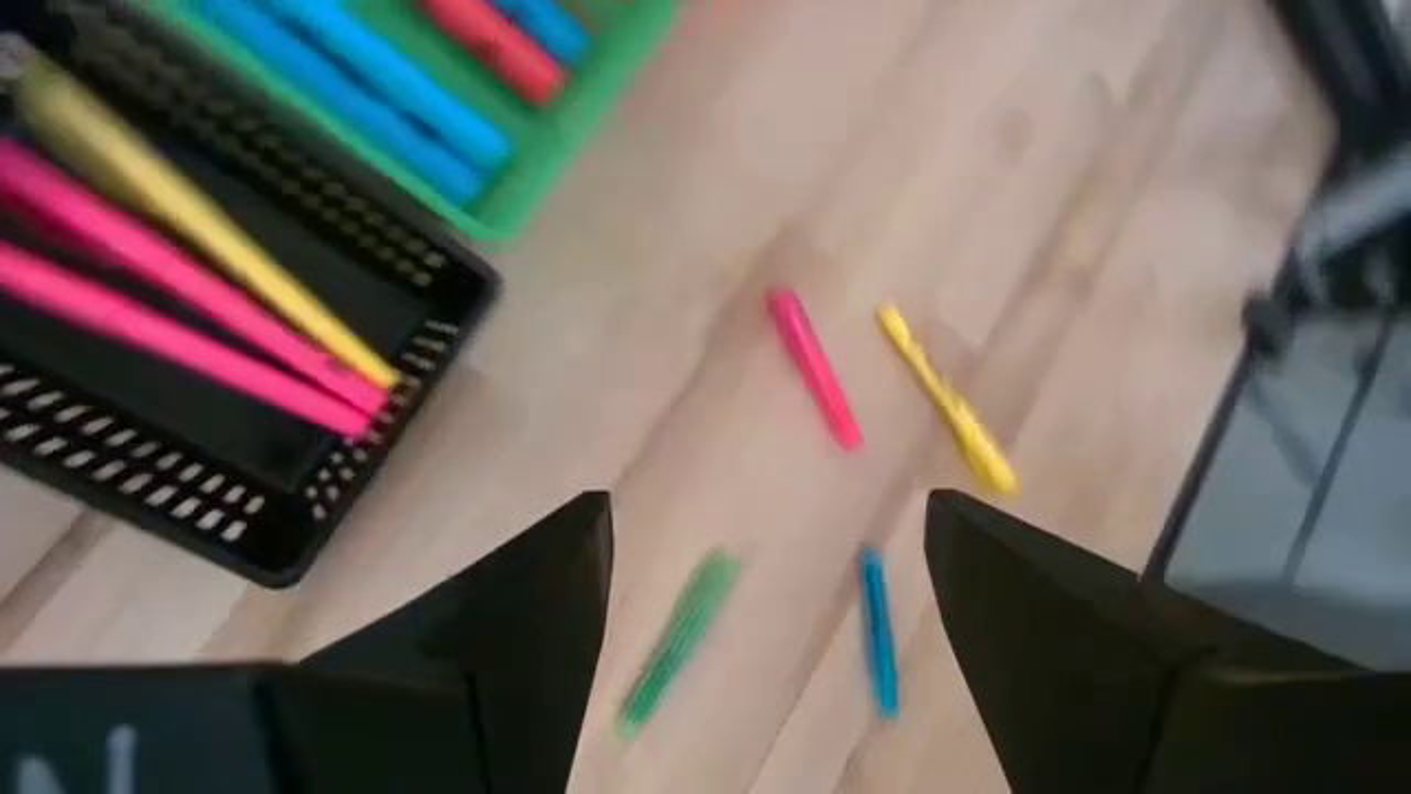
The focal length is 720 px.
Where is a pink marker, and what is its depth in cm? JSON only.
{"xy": [785, 307], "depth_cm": 32.3}
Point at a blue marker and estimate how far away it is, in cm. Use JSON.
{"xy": [874, 574], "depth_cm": 35.4}
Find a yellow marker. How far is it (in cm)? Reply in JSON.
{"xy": [986, 462], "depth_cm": 38.3}
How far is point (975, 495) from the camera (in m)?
0.39
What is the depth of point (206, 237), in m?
0.21
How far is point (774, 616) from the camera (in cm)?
33.6
